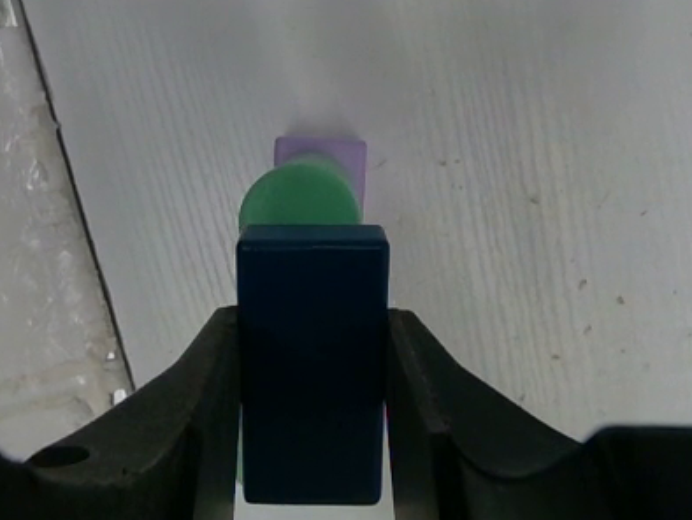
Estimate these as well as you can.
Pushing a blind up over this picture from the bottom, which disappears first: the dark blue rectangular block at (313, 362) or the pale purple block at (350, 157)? the dark blue rectangular block
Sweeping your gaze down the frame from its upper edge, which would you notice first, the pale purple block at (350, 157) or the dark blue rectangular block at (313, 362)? the pale purple block
